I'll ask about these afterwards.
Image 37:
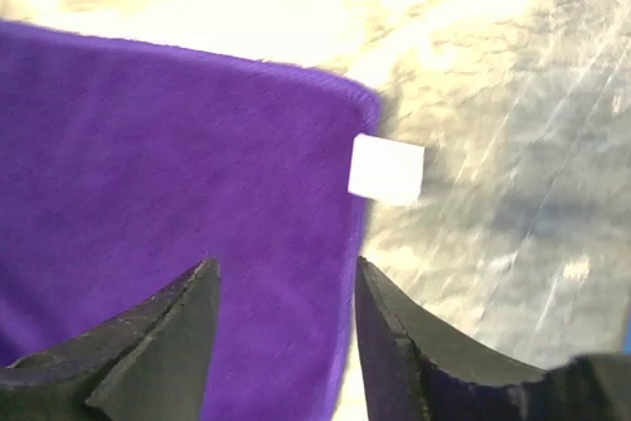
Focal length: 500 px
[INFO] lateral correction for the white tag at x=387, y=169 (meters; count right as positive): 0.043
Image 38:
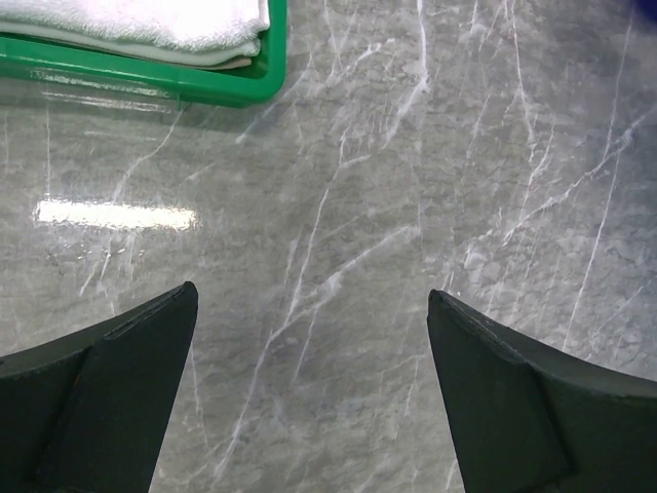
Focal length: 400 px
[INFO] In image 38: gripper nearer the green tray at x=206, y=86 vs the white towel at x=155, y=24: green tray
